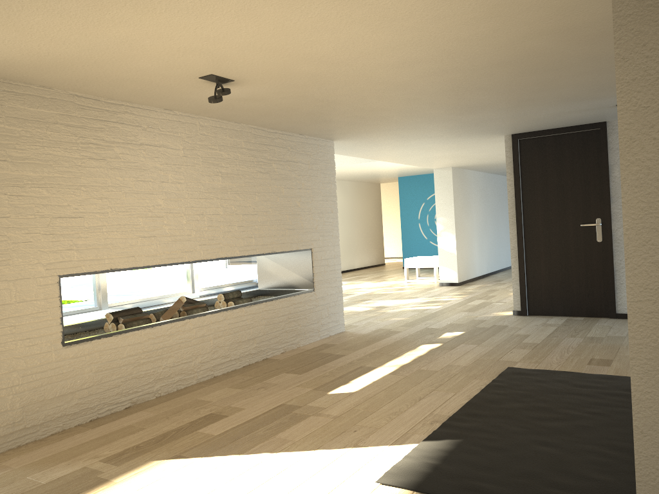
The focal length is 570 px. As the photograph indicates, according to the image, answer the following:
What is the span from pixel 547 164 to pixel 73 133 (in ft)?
15.1

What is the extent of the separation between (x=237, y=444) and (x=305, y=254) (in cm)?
275

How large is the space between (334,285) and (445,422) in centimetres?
286

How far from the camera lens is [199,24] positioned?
2.41 meters

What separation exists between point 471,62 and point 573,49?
0.54 meters

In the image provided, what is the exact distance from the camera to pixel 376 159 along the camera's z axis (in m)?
7.63

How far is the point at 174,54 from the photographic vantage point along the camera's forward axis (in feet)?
9.16

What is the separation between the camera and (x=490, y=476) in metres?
2.32

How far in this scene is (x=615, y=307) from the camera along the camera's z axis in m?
5.64

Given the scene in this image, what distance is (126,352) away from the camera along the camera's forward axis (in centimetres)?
361

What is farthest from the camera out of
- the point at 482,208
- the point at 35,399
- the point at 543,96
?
the point at 482,208

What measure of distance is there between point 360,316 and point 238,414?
3.56m

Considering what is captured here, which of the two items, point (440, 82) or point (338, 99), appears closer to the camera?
point (440, 82)

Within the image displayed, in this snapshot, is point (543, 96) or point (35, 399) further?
point (543, 96)

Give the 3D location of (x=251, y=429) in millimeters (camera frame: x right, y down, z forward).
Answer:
(-421, 1025, 3070)

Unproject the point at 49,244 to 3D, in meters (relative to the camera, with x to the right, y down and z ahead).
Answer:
(-1.58, 0.03, 3.21)

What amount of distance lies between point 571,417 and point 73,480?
95.3 inches

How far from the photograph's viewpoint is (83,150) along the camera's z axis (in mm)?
3422

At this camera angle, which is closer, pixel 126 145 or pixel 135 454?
pixel 135 454

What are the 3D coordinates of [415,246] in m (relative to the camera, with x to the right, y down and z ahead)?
(2.02, 0.17, 13.43)

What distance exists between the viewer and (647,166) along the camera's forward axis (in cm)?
120

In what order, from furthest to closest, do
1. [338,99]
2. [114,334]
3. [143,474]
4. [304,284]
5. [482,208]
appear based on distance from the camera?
[482,208], [304,284], [338,99], [114,334], [143,474]

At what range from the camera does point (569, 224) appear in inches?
231
